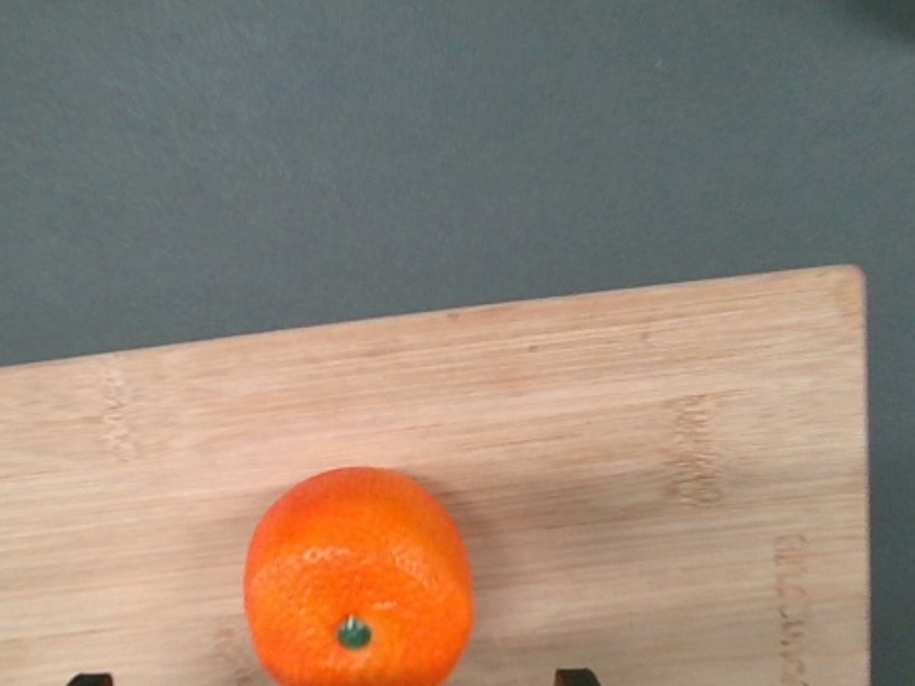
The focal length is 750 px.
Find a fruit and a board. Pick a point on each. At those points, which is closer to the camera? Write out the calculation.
Fruit: pixel (355, 582), depth ≈ 19.4 cm
Board: pixel (644, 456), depth ≈ 24.0 cm
Depths: 19.4 < 24.0
Closer: fruit
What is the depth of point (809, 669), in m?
0.25
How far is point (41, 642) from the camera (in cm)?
25.5
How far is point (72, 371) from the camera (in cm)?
24.0
